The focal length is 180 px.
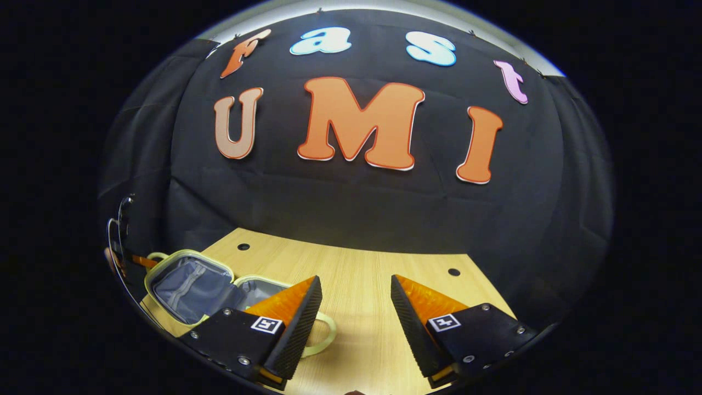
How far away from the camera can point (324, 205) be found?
1.993 feet

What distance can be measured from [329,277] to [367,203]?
12.14 inches

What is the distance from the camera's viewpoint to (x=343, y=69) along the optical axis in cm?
40.3

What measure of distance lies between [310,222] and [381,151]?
1.260ft

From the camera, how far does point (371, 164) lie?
0.526 m

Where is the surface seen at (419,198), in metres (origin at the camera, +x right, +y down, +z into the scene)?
(0.221, -0.017, 0.562)

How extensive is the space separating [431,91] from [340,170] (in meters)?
0.419

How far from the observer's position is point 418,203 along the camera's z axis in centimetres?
57.1

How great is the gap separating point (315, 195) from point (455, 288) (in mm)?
630

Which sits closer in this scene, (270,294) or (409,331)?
(409,331)

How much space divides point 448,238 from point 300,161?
646mm

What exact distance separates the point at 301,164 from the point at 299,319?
53.6 cm

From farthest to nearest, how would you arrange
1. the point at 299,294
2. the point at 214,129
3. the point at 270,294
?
the point at 214,129 → the point at 270,294 → the point at 299,294

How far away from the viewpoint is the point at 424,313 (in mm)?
79

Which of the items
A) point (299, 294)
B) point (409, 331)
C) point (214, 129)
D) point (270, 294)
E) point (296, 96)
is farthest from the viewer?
point (214, 129)

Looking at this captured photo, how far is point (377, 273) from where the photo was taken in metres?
0.564

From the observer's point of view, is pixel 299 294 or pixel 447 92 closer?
pixel 299 294

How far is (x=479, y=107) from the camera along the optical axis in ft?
1.288

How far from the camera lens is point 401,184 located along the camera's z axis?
0.547 meters

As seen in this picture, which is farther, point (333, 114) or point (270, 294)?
point (333, 114)

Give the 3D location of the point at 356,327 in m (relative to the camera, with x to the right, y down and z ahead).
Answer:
(0.008, 0.355, 0.338)

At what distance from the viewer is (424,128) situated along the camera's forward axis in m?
0.458

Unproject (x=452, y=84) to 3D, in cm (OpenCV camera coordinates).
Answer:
(32.0, -43.5, 37.7)
